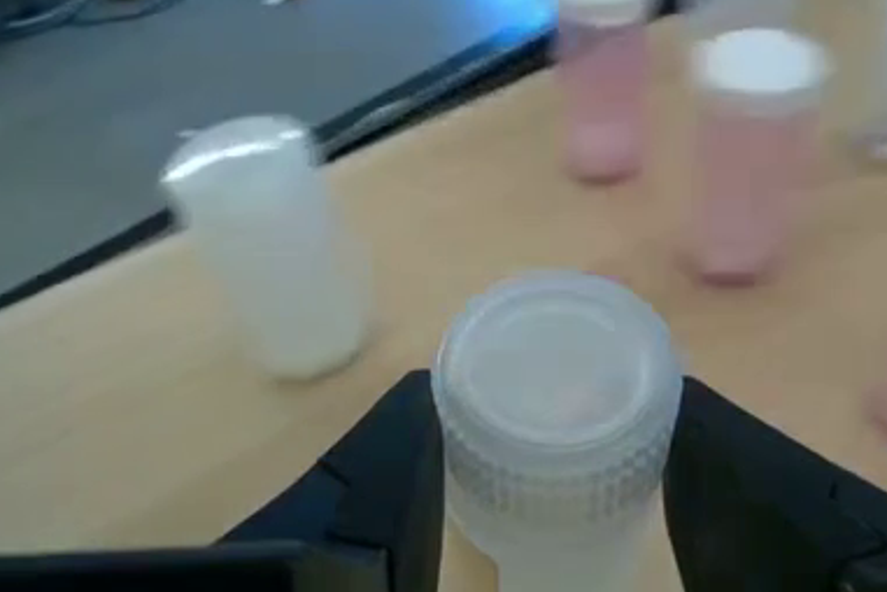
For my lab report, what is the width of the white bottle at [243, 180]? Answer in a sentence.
To grasp the white bottle at [243, 180], the gripper must open about 0.029 m.
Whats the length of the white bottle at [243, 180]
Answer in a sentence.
At full length, the white bottle at [243, 180] measures close to 0.065 m.
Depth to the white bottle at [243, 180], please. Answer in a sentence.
By my estimate, the white bottle at [243, 180] is 0.158 m from the camera.
